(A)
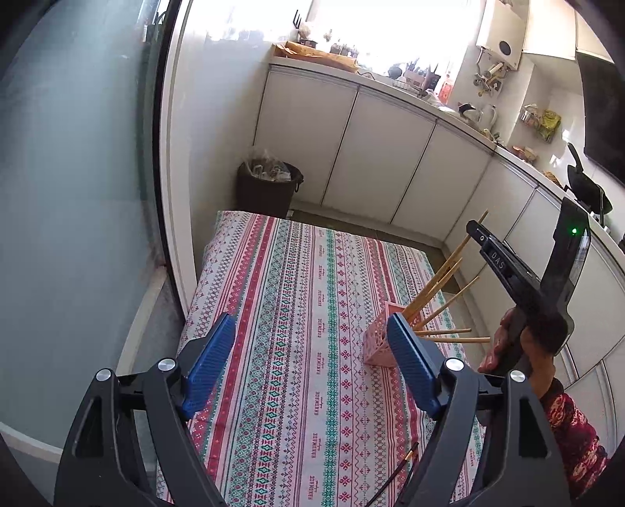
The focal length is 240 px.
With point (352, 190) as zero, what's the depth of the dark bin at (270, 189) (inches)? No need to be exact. Depth difference is -10 inches.
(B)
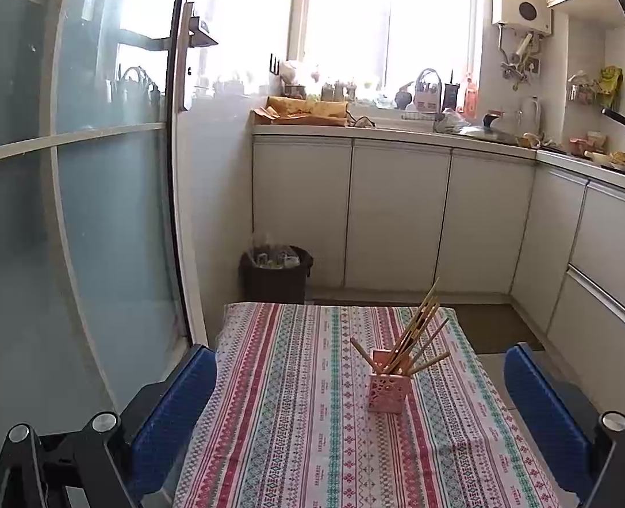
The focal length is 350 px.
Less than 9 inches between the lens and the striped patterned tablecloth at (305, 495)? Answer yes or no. no
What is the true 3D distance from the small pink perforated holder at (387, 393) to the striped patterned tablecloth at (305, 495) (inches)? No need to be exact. About 9 inches, straight-line.
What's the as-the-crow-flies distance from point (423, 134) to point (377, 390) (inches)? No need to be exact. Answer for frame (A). About 43 inches apart.
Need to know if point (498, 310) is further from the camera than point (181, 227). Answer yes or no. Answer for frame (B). yes
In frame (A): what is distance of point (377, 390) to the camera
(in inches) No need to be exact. The depth is 14 inches.
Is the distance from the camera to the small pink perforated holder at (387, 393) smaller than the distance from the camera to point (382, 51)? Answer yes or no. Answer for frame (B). yes
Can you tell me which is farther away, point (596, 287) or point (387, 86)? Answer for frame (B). My answer is point (387, 86).
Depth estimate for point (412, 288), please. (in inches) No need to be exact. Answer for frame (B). Close to 61 inches.
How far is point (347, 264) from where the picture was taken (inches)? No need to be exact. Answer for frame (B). Somewhere near 60 inches.
